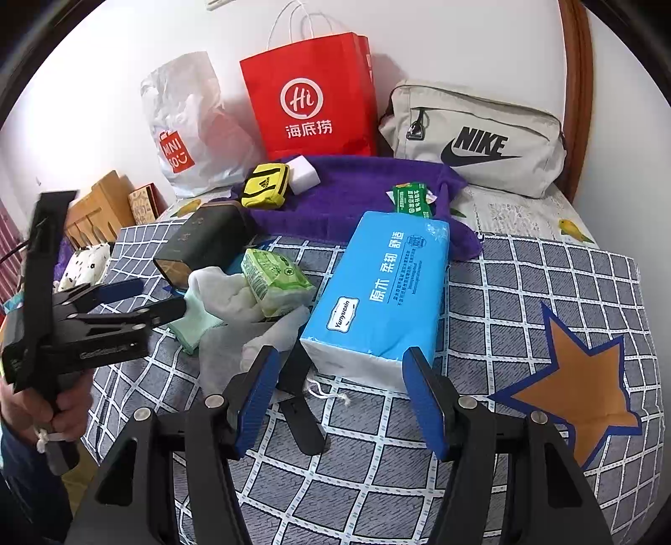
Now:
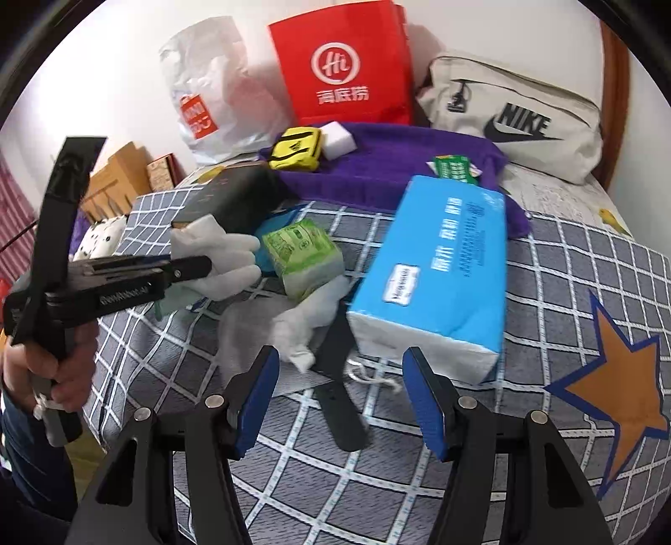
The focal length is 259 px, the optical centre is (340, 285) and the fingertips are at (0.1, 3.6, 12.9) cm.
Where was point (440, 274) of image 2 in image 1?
[376, 304]
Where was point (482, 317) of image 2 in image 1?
[412, 339]
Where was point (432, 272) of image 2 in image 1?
[370, 303]
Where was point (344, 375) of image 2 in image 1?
[305, 391]
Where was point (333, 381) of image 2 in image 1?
[295, 396]
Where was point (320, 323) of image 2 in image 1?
[284, 347]
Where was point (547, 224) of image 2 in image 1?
[499, 244]
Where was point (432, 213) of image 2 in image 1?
[376, 248]
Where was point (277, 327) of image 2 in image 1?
[247, 352]
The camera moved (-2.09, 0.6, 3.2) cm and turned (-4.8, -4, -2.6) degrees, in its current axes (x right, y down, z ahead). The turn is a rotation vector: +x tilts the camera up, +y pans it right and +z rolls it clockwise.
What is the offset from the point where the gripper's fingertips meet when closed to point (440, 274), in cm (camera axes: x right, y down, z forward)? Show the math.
In image 1: (376, 304)
Lens distortion: too large to triangulate
Depth: about 14.0 cm
Right of the camera: about 5.7 cm
Down from the camera: about -0.6 cm
From the fingertips = (right, down, depth) - fingertips = (5.7, -0.6, 14.0) - (0.1, 3.6, 12.9) = (5.6, -4.2, 1.1) cm
Would closing now pinch that exact spot? no
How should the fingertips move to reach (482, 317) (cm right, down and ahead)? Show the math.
In image 1: (412, 339)
Lens distortion: too large to triangulate
Depth: about 12.1 cm
Right of the camera: about 7.5 cm
Down from the camera: about 1.7 cm
From the fingertips = (right, down, depth) - fingertips = (7.5, 1.7, 12.1) - (0.1, 3.6, 12.9) = (7.4, -1.9, -0.8) cm
Would closing now pinch that exact spot? no
